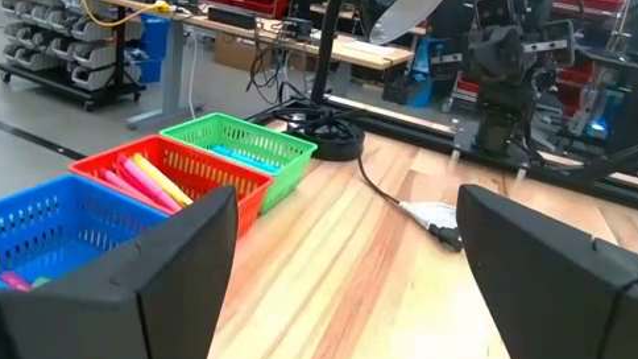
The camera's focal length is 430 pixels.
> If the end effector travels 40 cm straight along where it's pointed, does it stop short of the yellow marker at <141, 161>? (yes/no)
no
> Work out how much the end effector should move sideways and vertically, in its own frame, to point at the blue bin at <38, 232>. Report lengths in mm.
The alignment correction needed for the blue bin at <38, 232> in gripper coordinates is 227 mm to the left and 132 mm down.
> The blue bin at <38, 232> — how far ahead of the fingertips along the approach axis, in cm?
The forward distance from the fingertips along the gripper's pointing direction to the blue bin at <38, 232> is 18.9 cm.
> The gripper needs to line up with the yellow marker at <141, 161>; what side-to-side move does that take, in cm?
The off-center distance of the yellow marker at <141, 161> from the gripper centerline is 18.0 cm to the left.
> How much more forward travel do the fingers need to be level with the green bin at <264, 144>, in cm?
Depth-wise, along the approach, the green bin at <264, 144> lies in front of the fingers by 41.0 cm.
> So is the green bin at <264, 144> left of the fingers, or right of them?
Horizontally, the green bin at <264, 144> is offset from the gripper to the left.
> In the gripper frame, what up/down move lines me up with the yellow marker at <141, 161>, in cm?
The up/down offset of the yellow marker at <141, 161> from the tool axis, in the gripper's frame, is 11.4 cm down.
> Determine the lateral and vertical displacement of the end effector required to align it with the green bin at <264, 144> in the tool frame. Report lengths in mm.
The in-plane displacement from the gripper axis to the green bin at <264, 144> amounts to 74 mm to the left and 144 mm down.
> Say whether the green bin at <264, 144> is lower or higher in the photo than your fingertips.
The green bin at <264, 144> is higher in the photo.
